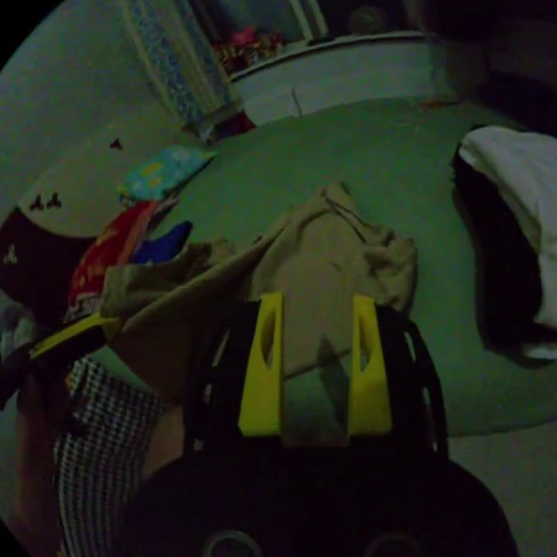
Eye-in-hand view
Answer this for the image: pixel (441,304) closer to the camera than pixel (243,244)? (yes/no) yes
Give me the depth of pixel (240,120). 175.8 centimeters
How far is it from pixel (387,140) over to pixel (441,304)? 70.3 centimeters
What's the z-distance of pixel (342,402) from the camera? 25.9 centimeters
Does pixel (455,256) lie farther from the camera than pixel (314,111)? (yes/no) no
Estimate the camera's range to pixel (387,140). 67.5 centimeters
